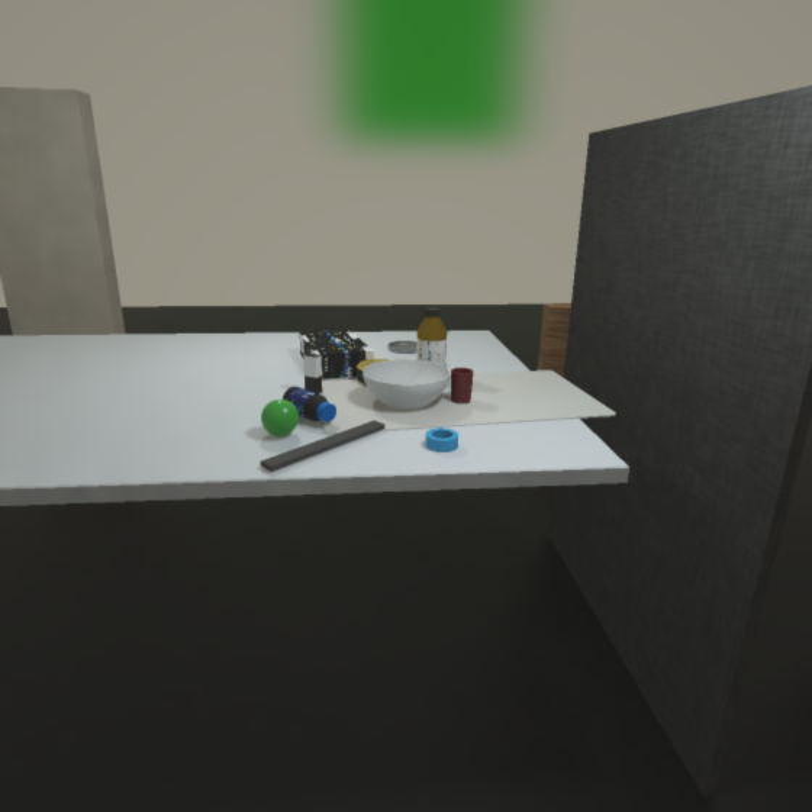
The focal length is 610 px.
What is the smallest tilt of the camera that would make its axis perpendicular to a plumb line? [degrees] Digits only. 20
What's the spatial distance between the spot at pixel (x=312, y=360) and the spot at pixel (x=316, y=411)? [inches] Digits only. 6.4
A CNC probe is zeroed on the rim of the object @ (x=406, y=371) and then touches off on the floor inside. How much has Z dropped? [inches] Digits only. 2.1
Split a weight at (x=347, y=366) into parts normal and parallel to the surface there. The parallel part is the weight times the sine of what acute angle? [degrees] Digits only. 90
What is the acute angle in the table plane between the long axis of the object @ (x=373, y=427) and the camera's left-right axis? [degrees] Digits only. 47
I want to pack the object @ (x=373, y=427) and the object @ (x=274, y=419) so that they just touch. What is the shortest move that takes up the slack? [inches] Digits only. 2.0
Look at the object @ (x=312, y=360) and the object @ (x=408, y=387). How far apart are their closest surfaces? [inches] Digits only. 3.3
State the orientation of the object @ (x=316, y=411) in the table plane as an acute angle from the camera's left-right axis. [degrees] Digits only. 44
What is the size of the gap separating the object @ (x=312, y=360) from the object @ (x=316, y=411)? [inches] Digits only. 2.7
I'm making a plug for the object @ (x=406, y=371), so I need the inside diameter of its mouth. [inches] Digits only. 6.0
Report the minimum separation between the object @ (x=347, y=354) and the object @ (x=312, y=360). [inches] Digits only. 2.9
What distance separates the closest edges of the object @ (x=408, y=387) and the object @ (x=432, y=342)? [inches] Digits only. 1.4
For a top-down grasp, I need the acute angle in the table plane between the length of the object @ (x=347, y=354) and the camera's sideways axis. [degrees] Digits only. 71
